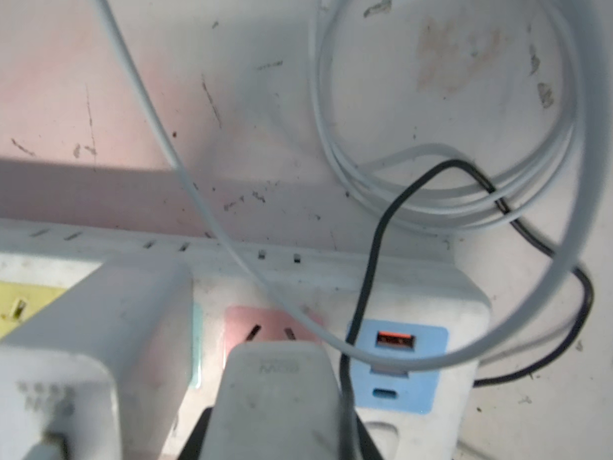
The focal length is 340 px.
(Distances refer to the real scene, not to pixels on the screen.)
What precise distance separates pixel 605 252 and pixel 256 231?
0.461 ft

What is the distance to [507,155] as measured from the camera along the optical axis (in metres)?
0.136

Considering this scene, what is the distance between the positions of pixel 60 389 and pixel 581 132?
6.98 inches

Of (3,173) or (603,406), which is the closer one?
(3,173)

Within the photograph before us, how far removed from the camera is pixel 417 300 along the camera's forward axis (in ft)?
0.382

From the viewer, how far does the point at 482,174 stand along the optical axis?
137 mm

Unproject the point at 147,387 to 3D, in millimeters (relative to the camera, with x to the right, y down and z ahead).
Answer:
(-38, 35, 77)

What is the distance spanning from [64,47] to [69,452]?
12.5 centimetres

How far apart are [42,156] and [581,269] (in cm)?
22.3

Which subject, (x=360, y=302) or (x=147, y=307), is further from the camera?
(x=360, y=302)

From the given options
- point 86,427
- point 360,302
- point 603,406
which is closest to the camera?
point 86,427

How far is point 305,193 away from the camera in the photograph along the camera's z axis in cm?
13.5

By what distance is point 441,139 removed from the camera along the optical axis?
0.133 metres

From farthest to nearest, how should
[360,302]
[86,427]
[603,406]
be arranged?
[603,406] → [360,302] → [86,427]

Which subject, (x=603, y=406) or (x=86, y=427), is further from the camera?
(x=603, y=406)

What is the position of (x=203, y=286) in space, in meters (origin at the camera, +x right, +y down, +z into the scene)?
(-0.035, 0.018, 0.111)

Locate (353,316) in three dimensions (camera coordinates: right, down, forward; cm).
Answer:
(1.5, 2.7, 11.5)

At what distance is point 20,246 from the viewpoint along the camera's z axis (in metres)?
0.109

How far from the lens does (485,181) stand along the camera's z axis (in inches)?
5.40

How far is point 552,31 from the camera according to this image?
0.125 metres

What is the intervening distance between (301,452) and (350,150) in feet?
0.320

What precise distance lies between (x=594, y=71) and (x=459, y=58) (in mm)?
47

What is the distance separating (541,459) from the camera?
0.177m
